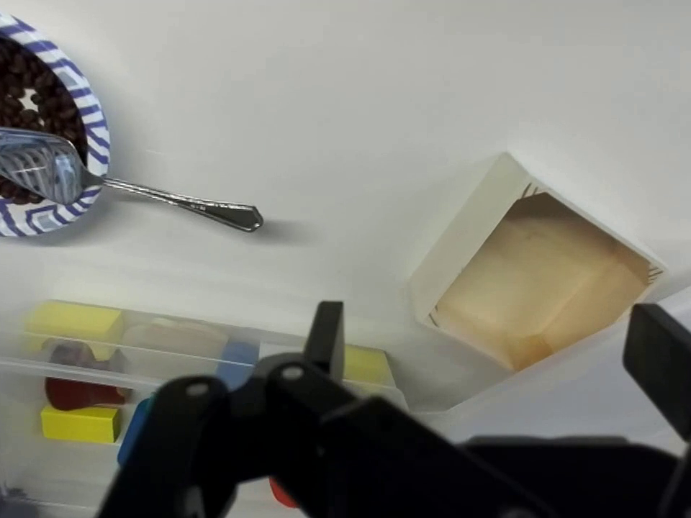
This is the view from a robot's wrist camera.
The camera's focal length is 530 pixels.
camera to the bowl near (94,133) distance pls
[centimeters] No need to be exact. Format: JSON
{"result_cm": 35}
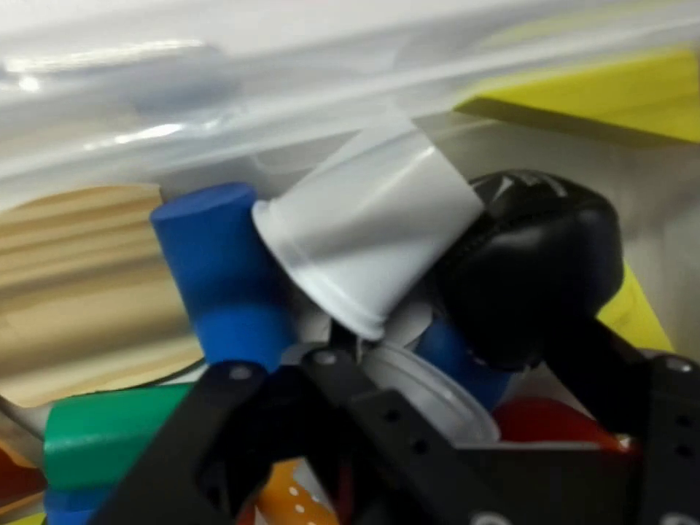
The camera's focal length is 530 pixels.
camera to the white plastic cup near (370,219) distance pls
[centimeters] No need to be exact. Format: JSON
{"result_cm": 13}
